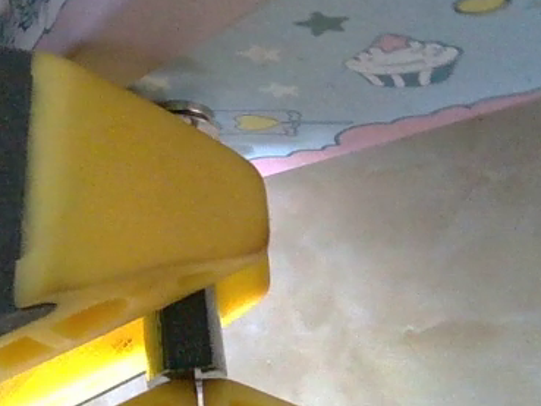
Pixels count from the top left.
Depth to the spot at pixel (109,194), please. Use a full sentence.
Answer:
Along the camera's viewing axis, the spot at pixel (109,194) is 7 centimetres out.
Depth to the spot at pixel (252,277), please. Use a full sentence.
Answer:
Along the camera's viewing axis, the spot at pixel (252,277) is 11 centimetres out.
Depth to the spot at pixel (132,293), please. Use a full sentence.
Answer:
Along the camera's viewing axis, the spot at pixel (132,293) is 8 centimetres out.
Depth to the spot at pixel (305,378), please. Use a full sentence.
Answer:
Along the camera's viewing axis, the spot at pixel (305,378) is 15 centimetres out.
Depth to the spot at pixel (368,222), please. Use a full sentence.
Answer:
Along the camera's viewing axis, the spot at pixel (368,222) is 15 centimetres out.
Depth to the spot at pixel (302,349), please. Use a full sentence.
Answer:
Along the camera's viewing axis, the spot at pixel (302,349) is 15 centimetres out.
